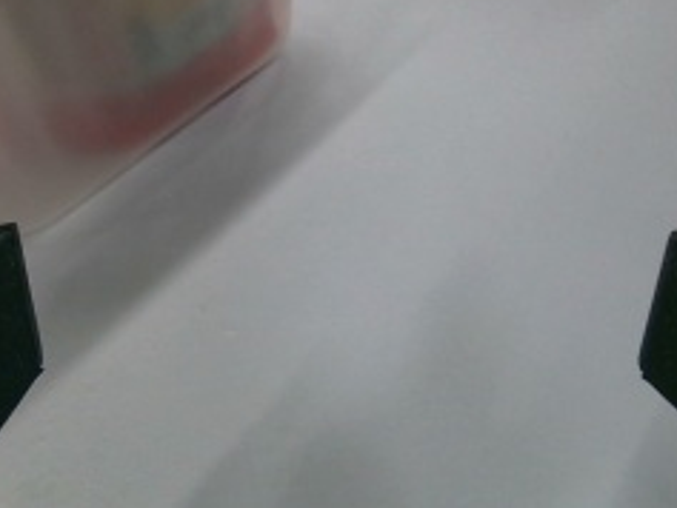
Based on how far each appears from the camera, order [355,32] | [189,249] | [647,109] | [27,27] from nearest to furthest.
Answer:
[27,27] → [189,249] → [647,109] → [355,32]

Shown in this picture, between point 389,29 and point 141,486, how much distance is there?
0.575ft

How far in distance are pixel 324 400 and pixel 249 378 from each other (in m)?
0.020

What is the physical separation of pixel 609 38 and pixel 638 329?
0.384ft

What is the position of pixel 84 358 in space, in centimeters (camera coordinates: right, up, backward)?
(-6.6, -2.7, -15.7)

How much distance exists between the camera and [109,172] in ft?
0.606

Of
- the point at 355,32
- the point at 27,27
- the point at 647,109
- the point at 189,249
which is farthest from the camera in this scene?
the point at 355,32

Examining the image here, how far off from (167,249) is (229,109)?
58 mm

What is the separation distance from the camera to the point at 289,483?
140 millimetres

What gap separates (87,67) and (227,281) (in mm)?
66

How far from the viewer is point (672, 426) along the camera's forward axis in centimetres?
14.8

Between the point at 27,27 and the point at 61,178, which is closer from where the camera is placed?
the point at 27,27

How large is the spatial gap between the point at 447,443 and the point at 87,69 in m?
0.127

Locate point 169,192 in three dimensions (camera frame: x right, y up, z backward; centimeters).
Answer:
(-5.2, 1.9, -18.8)

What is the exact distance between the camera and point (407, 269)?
17.2 centimetres

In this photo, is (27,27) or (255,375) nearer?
(27,27)

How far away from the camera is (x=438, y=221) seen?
0.182 meters

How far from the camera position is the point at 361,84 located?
0.702 feet

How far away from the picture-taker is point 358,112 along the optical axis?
20.6cm

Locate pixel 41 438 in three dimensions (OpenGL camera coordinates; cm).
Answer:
(-7.2, -4.5, -14.5)

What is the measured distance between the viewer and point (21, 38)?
0.438 ft

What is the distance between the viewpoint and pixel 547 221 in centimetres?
18.1
